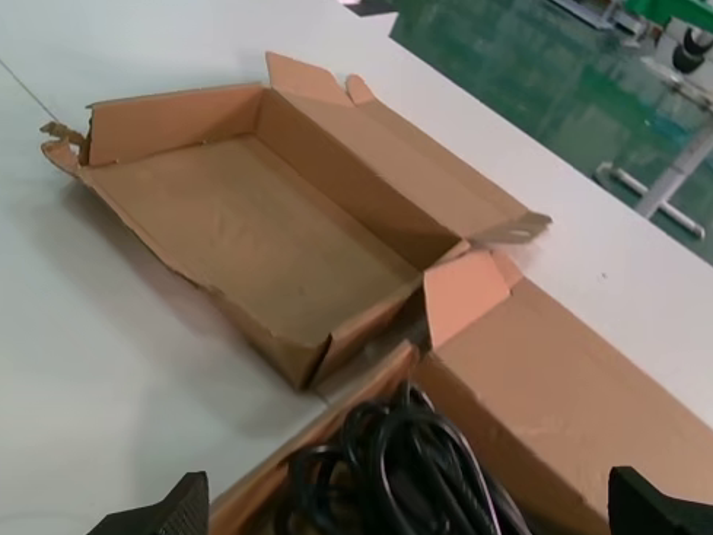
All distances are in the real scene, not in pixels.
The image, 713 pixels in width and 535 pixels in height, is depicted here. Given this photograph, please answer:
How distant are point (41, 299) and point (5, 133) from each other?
0.552 feet

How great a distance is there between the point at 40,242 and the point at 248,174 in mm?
175

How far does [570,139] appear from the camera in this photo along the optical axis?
268.0 centimetres

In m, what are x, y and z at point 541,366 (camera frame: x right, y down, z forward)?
(0.130, 0.070, 0.398)

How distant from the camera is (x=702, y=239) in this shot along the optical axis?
2.277 meters

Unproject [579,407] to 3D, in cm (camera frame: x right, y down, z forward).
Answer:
(15.0, 9.4, 37.8)

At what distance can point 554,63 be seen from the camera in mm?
3413

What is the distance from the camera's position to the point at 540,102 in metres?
2.908

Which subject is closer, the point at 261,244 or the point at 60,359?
the point at 60,359

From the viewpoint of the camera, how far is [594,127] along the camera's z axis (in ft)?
9.426

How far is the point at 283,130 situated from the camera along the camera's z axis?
0.519m

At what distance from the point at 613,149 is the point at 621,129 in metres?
0.323

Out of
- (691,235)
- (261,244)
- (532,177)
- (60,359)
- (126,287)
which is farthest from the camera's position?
(691,235)

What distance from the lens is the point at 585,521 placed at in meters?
0.309

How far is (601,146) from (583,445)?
2.674m

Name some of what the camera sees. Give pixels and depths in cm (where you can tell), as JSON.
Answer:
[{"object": "empty box", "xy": [257, 217], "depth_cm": 45.6}, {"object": "cables", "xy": [408, 486]}]

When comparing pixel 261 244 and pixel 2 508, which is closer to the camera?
pixel 2 508

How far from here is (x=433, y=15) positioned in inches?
132.89
